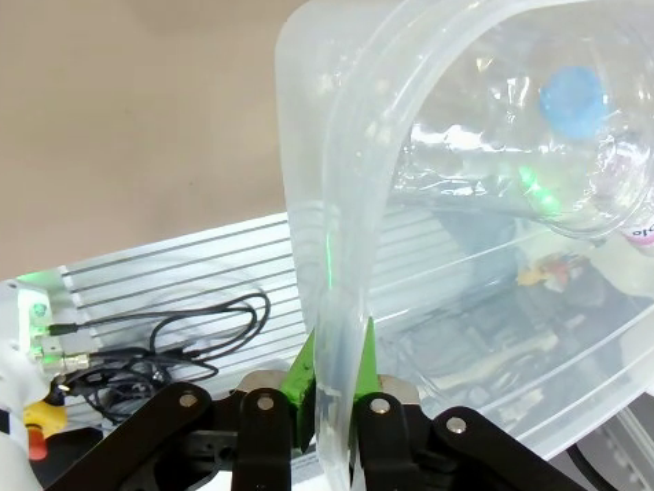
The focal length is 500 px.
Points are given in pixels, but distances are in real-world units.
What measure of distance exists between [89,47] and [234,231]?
1.155 ft

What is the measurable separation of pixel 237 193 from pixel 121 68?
13.1 centimetres

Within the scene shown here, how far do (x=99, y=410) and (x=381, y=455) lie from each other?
698mm

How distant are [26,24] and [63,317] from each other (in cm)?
40.5

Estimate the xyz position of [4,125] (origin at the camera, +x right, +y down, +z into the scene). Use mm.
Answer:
(-198, -72, 255)

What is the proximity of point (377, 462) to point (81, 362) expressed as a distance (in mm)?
536

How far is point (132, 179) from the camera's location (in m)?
0.320

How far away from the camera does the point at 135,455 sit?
93 millimetres

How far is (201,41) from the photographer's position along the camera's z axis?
0.275 metres

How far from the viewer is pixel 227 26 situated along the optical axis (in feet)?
0.905

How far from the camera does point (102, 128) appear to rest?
0.286 m

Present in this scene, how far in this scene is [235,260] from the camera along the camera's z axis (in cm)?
61.4

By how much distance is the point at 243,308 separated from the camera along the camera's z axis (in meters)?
0.678

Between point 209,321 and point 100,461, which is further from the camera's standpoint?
point 209,321

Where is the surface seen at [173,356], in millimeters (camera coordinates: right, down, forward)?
(-213, 157, 663)

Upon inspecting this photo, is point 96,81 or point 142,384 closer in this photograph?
point 96,81

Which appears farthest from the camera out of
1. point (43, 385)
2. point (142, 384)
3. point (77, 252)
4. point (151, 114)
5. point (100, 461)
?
point (142, 384)

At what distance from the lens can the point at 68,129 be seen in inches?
10.87

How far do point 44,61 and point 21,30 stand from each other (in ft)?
0.079

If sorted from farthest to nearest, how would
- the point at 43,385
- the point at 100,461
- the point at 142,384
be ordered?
the point at 142,384
the point at 43,385
the point at 100,461

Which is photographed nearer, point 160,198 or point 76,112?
point 76,112

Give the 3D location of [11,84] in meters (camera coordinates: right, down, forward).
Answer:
(-0.185, -0.093, 0.241)

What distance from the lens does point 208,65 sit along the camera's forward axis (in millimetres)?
288
